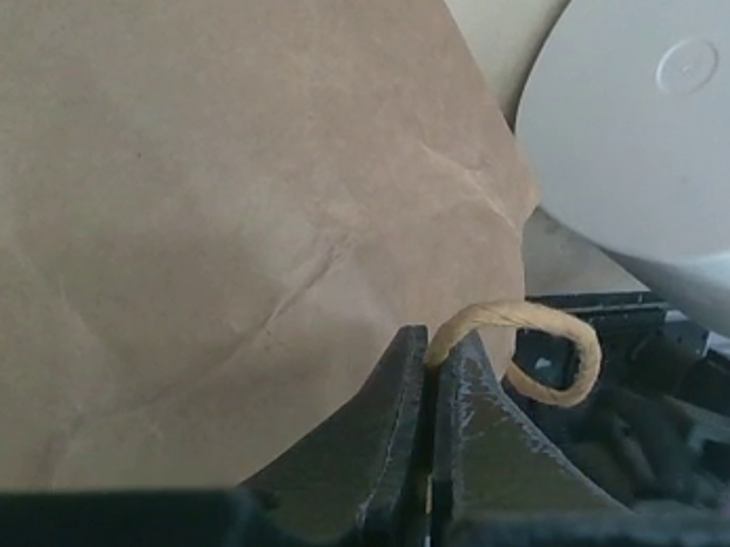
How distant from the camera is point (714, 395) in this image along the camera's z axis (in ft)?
2.066

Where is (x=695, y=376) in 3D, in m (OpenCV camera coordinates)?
(0.272, 0.086, 0.652)

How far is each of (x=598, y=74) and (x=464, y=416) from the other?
42.0 centimetres

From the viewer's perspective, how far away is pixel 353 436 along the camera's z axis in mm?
94

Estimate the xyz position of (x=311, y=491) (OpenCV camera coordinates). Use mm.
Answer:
(-5, 20, 79)

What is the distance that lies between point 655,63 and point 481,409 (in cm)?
40.0

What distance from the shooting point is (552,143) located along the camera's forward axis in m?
0.486

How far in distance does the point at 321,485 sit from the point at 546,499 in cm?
4.9

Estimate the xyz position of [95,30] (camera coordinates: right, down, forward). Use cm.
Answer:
(-6.1, -5.6, 19.1)

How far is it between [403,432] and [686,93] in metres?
0.386

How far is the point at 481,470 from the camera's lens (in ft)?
0.267

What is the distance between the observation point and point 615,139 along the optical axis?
0.448 m

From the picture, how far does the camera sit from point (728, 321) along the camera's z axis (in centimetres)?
46.9

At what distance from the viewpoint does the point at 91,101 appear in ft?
0.619

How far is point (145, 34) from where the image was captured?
195 millimetres

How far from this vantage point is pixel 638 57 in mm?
454
